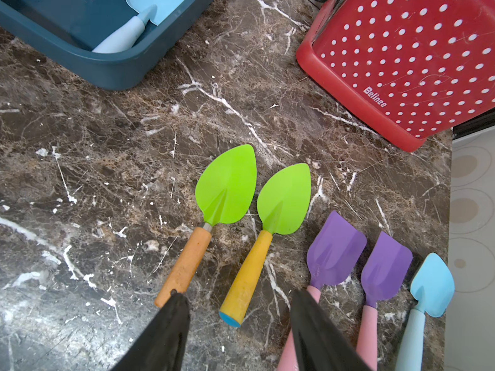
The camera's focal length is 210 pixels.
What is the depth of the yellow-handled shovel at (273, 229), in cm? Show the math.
Actual size ≈ 19.5 cm
Edge pixels: (242, 321), (296, 164)
Size in the image = √((296 − 242)² + (321 − 164)²) = 166 px
Depth = focal length × actual size / size in the image = 210 × 19.5 / 166 = 24.7 cm
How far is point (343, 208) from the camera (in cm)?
33.3
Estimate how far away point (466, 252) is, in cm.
42.2
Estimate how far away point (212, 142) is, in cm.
28.7
